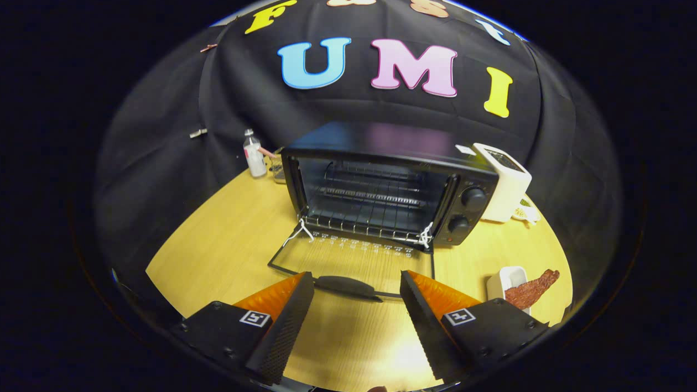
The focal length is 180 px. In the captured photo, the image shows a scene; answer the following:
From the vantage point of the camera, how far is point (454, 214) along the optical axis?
0.831ft

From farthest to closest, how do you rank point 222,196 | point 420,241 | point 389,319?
point 222,196 > point 420,241 > point 389,319

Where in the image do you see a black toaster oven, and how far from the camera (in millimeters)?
(383, 178), 441 millimeters

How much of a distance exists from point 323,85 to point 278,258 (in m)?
0.731

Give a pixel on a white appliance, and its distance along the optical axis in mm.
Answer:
(502, 182), 294 mm

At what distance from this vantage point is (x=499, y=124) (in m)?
0.554

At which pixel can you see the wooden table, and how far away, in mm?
(229, 244), 339 mm

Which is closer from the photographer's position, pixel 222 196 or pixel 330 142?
pixel 330 142

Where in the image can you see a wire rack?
[368, 217]

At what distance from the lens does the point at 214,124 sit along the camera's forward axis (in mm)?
684

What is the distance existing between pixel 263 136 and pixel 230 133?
20.2 centimetres

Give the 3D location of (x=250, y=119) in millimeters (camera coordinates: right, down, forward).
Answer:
(-477, -429, 709)

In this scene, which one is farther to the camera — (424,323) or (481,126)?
(481,126)

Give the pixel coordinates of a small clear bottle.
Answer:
[253,155]

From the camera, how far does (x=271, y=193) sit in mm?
506

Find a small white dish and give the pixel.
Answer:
[505,282]

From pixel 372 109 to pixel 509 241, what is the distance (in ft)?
2.319

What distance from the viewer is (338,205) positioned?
393 mm

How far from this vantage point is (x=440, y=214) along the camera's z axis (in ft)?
0.868

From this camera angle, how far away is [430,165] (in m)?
0.216

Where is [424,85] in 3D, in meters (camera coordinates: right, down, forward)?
(0.295, -0.514, 0.548)

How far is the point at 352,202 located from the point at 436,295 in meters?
0.322

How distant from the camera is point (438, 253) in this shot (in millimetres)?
295
